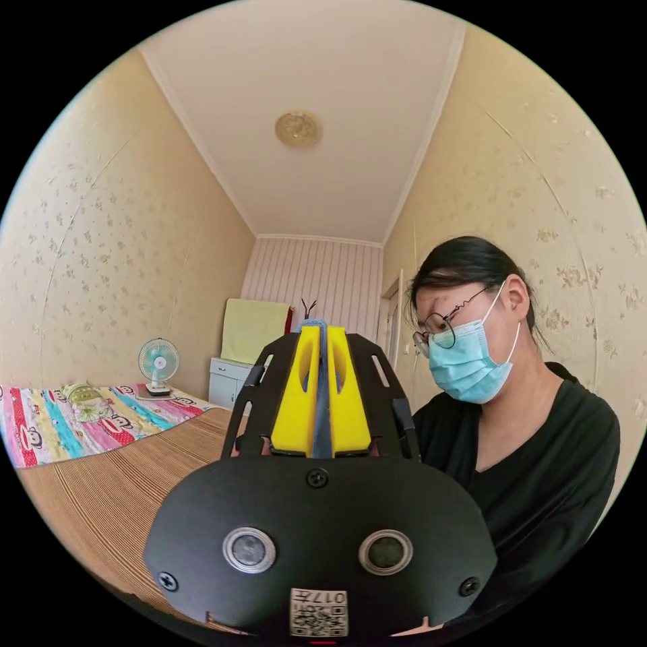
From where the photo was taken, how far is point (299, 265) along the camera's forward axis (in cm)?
308.3

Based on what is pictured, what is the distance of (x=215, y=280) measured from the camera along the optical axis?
2.387 metres

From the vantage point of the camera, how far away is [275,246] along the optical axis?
314.4 centimetres

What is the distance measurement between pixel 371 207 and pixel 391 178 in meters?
0.577

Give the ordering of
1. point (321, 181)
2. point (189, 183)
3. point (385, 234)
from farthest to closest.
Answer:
point (385, 234) > point (321, 181) > point (189, 183)

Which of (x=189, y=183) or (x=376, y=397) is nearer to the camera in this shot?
(x=376, y=397)

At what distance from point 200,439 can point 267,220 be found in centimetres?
315.8

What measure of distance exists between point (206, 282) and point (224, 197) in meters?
1.283

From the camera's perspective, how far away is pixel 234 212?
243.5 centimetres

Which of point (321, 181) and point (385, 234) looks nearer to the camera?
point (321, 181)

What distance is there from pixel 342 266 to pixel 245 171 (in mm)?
2067

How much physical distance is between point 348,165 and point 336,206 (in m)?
0.720

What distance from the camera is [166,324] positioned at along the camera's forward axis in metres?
1.646

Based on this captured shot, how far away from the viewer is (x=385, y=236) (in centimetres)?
291.3

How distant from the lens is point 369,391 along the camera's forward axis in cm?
8.0

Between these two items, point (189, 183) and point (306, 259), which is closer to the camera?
point (189, 183)

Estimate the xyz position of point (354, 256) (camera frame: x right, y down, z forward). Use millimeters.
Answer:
(484, -1282, 3108)

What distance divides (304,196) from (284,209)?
1.459 ft

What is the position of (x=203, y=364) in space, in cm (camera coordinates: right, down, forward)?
(-175.0, 48.1, 235.9)

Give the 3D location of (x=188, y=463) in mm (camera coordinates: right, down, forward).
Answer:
(-699, 667, 662)

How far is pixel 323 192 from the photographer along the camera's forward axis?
216.6 cm

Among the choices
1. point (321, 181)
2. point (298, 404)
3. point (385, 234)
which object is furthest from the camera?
point (385, 234)

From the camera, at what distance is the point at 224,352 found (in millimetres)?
2635
